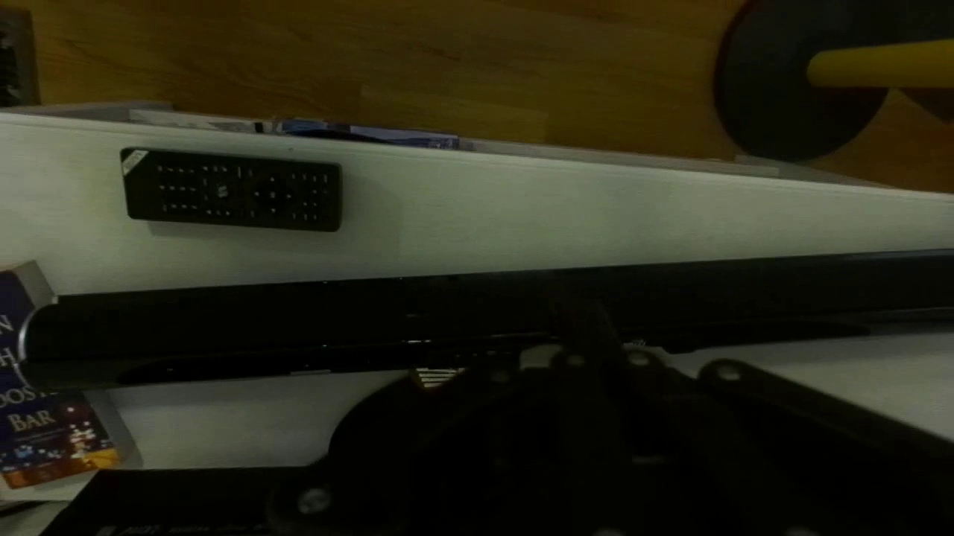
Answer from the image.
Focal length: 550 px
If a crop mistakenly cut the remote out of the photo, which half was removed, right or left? Left
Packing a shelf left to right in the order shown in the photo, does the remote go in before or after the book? After
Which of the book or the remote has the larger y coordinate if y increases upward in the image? The remote
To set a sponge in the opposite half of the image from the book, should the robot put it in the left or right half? Right
